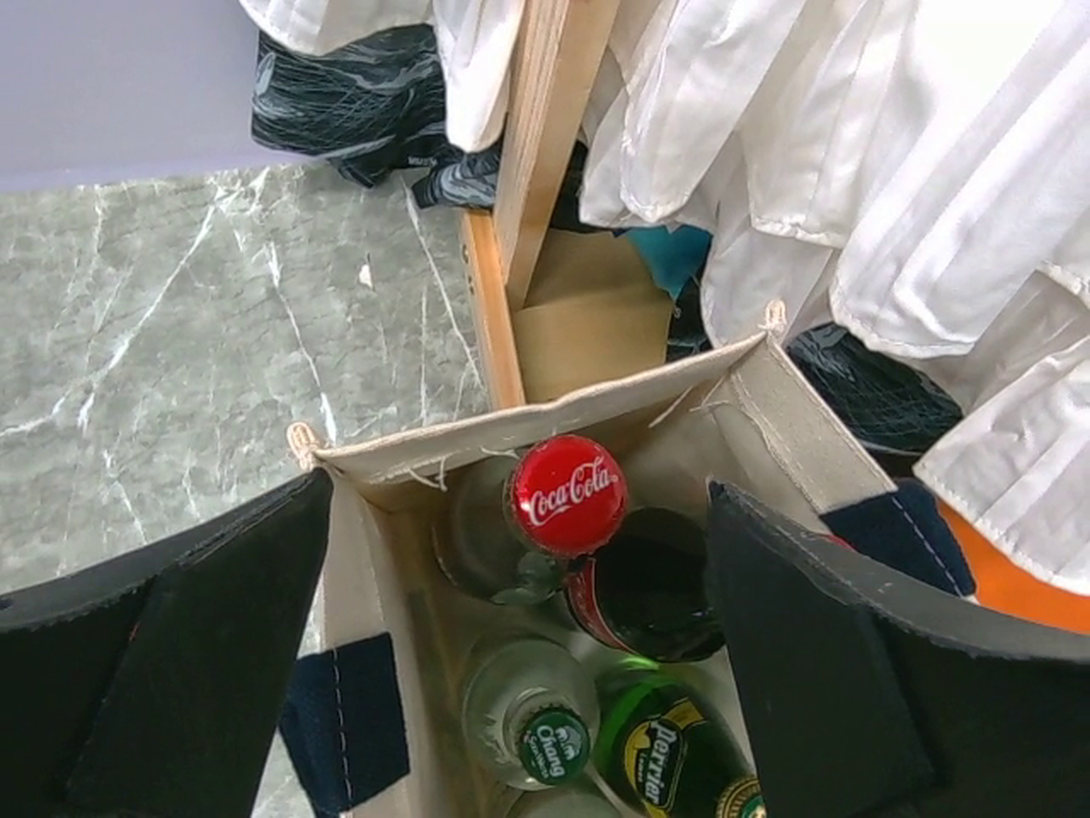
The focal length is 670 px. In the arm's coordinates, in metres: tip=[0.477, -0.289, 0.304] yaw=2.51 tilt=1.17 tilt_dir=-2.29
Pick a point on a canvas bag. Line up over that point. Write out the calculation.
Canvas bag: at (733, 413)
Where the gripper would land: (515, 492)
Offset right in the picture ~ 0.082 m
Offset up in the picture ~ 0.039 m
Picture right, in the arm's axes = (cos(yaw), sin(yaw)) = (cos(2.51), sin(2.51)) = (-0.807, 0.590)
Picture up, in the arm's axes = (-sin(yaw), cos(yaw)) = (-0.590, -0.807)
Move = offset right * picture right + offset up * picture up = 0.082 * (-0.807, 0.590) + 0.039 * (-0.590, -0.807) = (-0.089, 0.017) m
Target = tip + move = (0.477, -0.289) + (-0.089, 0.017) = (0.388, -0.272) m
Distance to move = sqrt((-0.089)**2 + 0.017**2) = 0.091 m
Lined up already (within 0.02 m)? 0.091 >= 0.02, so no
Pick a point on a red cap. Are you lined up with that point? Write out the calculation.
Red cap: at (569, 493)
Where the gripper would land: (515, 492)
Offset right in the picture ~ 0.012 m
Offset up in the picture ~ 0.000 m
Picture right, in the arm's axes = (cos(yaw), sin(yaw)) = (cos(2.51), sin(2.51)) = (-0.807, 0.590)
Picture up, in the arm's axes = (-sin(yaw), cos(yaw)) = (-0.590, -0.807)
Move = offset right * picture right + offset up * picture up = 0.012 * (-0.807, 0.590) + 0.000 * (-0.590, -0.807) = (-0.010, 0.007) m
Target = tip + move = (0.477, -0.289) + (-0.010, 0.007) = (0.467, -0.282) m
Distance to move = sqrt((-0.010)**2 + 0.007**2) = 0.012 m
Lined up (within 0.02 m)? 0.012 < 0.02, so yes
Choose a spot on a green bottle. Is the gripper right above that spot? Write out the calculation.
Green bottle: at (668, 754)
Where the gripper would land: (515, 492)
Offset right in the picture ~ 0.094 m
Offset up in the picture ~ -0.088 m
Picture right, in the arm's axes = (cos(yaw), sin(yaw)) = (cos(2.51), sin(2.51)) = (-0.807, 0.590)
Picture up, in the arm's axes = (-sin(yaw), cos(yaw)) = (-0.590, -0.807)
Move = offset right * picture right + offset up * picture up = 0.094 * (-0.807, 0.590) + (-0.088) * (-0.590, -0.807) = (-0.024, 0.126) m
Target = tip + move = (0.477, -0.289) + (-0.024, 0.126) = (0.453, -0.163) m
Distance to move = sqrt((-0.024)**2 + 0.126**2) = 0.128 m
Lined up (within 0.02 m)? 0.128 >= 0.02, so no
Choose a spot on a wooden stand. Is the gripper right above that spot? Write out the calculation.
Wooden stand: at (569, 307)
Where the gripper would land: (515, 492)
Offset right in the picture ~ 0.075 m
Offset up in the picture ~ 0.173 m
Picture right, in the arm's axes = (cos(yaw), sin(yaw)) = (cos(2.51), sin(2.51)) = (-0.807, 0.590)
Picture up, in the arm's axes = (-sin(yaw), cos(yaw)) = (-0.590, -0.807)
Move = offset right * picture right + offset up * picture up = 0.075 * (-0.807, 0.590) + 0.173 * (-0.590, -0.807) = (-0.163, -0.095) m
Target = tip + move = (0.477, -0.289) + (-0.163, -0.095) = (0.314, -0.384) m
Distance to move = sqrt((-0.163)**2 + (-0.095)**2) = 0.189 m
Lined up (within 0.02 m)? 0.189 >= 0.02, so no
